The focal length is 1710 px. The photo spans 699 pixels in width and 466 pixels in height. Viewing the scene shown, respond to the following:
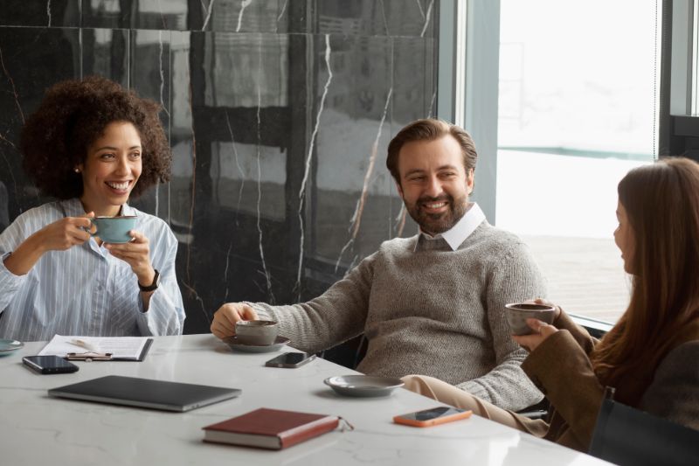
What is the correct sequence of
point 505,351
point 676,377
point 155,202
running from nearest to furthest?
point 676,377 → point 505,351 → point 155,202

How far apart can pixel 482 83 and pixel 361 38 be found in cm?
63

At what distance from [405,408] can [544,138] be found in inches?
155

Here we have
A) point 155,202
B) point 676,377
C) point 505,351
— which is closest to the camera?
point 676,377

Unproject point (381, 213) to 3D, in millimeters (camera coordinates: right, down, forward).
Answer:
(147, -88, 7876)

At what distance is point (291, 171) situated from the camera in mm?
7442

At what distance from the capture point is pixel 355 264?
25.7 ft

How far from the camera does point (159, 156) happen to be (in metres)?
5.87

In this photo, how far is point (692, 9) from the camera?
558 cm

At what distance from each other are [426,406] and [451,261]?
177 centimetres

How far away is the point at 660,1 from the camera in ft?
18.7

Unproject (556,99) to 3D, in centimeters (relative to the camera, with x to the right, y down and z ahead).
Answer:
(84, -54, 697)

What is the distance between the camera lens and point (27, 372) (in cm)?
389

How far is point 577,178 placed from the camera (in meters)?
6.74

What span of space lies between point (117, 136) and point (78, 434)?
8.48ft

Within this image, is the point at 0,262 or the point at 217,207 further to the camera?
the point at 217,207

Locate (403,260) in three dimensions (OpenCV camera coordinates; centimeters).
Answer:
(17, 9, 538)

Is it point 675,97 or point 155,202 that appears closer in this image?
point 675,97

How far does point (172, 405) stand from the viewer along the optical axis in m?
3.28

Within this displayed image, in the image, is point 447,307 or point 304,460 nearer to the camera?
point 304,460

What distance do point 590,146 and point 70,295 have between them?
7.68 feet

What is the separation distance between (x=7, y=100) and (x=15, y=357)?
99.8 inches

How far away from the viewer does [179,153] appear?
7.08m
